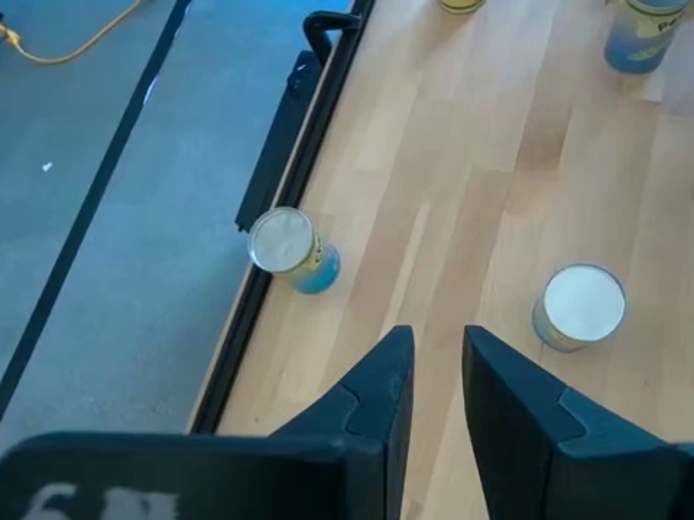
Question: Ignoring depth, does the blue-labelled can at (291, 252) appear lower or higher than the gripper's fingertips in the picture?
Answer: In the picture, the blue-labelled can at (291, 252) appears higher than the gripper's fingertips.

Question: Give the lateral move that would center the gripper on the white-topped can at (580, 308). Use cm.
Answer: Probably 14.8 cm right.

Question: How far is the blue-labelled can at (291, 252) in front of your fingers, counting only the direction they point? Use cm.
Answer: 33.6 cm more.

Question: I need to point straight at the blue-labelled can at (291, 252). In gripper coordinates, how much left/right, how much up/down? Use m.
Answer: You'd move 0.110 m left and 0.088 m down.

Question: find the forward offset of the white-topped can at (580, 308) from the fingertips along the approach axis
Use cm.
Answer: Looks like 26.4 cm.

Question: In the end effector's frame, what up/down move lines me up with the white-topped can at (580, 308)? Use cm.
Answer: It's 11.4 cm down in the gripper's frame.

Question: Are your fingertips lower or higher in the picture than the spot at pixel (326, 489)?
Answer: The fingertips are higher in the picture.

